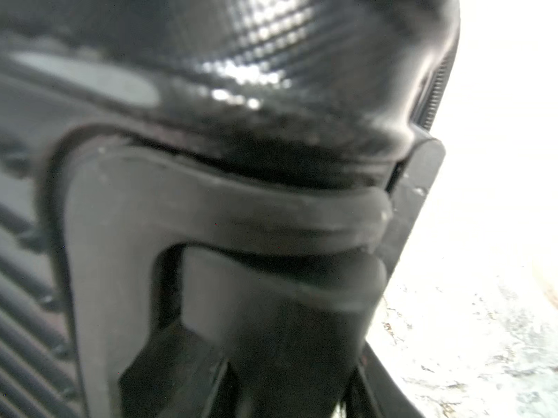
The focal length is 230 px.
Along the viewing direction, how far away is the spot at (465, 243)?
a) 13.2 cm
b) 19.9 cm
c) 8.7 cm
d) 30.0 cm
b
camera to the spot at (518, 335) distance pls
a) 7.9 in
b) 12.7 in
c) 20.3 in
a
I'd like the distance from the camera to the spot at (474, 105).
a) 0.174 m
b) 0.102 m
a
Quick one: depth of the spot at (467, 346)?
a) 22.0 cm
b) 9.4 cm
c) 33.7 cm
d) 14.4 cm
a
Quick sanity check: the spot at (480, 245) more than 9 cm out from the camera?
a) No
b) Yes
b
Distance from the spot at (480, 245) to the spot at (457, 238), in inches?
0.7 in
